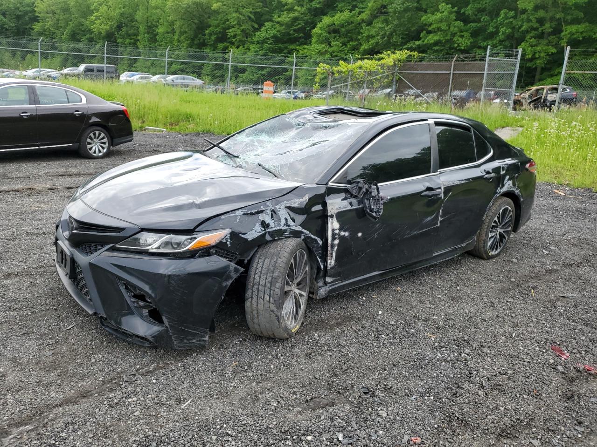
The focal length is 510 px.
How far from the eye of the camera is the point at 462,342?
3.70 metres

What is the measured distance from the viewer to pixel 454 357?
348 centimetres

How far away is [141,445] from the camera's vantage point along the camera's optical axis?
2449mm

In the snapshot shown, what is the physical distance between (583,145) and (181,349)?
11472 millimetres

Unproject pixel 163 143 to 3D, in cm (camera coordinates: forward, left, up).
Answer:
(1235, 326, 194)

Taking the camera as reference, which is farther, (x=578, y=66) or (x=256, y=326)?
(x=578, y=66)

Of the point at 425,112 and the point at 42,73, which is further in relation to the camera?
the point at 42,73

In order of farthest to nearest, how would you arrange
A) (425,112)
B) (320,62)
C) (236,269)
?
(320,62), (425,112), (236,269)

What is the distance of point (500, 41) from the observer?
38.0 metres

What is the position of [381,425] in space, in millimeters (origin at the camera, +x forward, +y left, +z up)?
(2723, -442, -1075)

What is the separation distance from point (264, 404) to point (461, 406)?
3.71 ft

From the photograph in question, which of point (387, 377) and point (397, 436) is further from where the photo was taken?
point (387, 377)

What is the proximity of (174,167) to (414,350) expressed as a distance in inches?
88.9

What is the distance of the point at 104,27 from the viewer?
69188 millimetres

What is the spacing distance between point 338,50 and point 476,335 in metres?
46.7

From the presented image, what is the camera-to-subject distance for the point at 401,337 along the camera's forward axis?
3.71 metres

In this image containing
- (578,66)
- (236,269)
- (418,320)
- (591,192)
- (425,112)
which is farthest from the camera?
(578,66)

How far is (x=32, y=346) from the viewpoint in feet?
10.6

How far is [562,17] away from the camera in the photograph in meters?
34.4

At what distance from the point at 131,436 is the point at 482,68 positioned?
1985 cm

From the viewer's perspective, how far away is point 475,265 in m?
5.31

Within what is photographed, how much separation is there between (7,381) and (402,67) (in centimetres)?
2203

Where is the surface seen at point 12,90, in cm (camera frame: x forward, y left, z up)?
(880, 491, 229)
